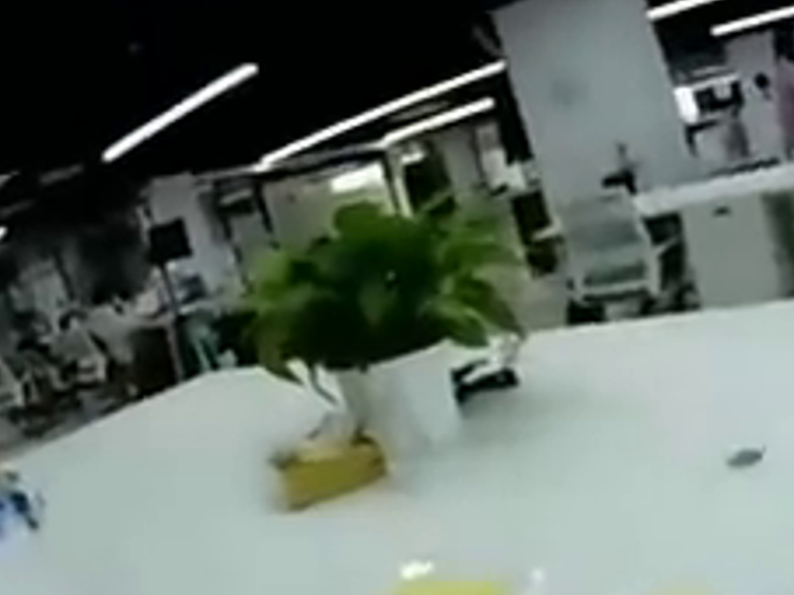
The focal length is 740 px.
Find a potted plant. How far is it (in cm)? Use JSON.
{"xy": [365, 306], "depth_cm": 83.3}
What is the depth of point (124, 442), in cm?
155.3
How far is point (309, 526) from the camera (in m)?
0.802
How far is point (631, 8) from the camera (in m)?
5.409
